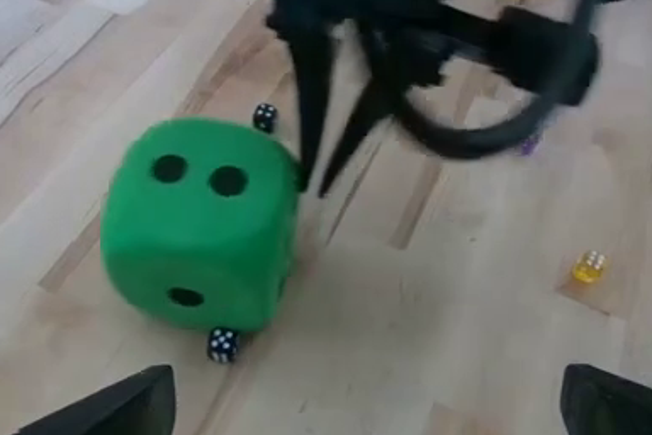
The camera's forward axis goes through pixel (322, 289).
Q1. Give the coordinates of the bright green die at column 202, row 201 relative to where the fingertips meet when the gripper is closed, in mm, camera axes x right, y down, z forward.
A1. (-61, -56, 126)

